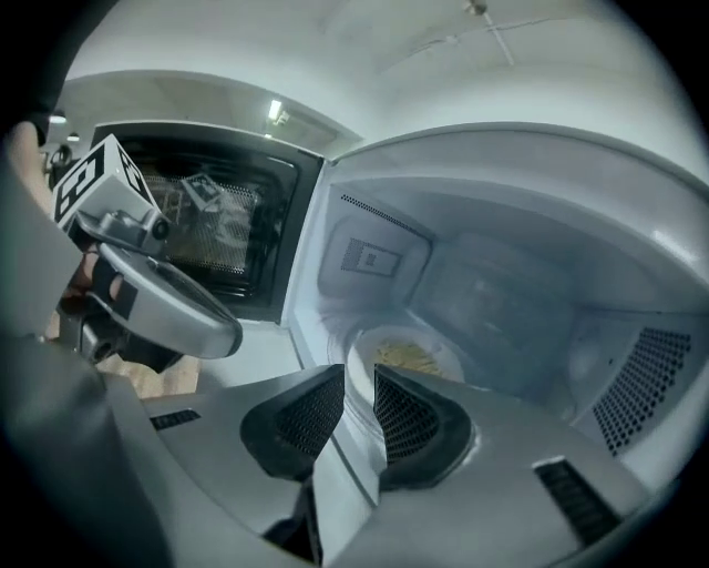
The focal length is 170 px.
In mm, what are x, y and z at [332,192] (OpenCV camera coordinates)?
(-26, -108, 184)

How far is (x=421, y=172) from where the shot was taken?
0.08 metres

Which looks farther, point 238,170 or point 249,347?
point 249,347

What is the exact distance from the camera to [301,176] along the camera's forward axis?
172 millimetres

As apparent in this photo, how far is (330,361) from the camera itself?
0.17m

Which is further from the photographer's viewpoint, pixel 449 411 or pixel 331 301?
pixel 331 301

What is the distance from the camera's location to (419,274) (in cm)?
35.8

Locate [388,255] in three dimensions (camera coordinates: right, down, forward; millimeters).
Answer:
(63, -54, 312)

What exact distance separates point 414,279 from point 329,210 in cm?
24.7

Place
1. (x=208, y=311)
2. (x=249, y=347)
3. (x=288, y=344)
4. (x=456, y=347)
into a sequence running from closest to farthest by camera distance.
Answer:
(x=208, y=311), (x=249, y=347), (x=288, y=344), (x=456, y=347)

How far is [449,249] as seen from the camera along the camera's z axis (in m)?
0.31

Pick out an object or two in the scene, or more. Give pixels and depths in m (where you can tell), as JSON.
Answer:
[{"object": "sticker", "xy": [371, 256], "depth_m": 0.294}, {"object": "white plate", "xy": [404, 358]}]

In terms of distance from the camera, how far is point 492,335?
235mm

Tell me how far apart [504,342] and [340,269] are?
0.988ft

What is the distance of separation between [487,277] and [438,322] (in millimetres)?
131

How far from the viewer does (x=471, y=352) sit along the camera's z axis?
0.845 ft

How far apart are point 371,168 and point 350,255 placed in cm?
16.0

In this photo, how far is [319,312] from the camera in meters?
0.25
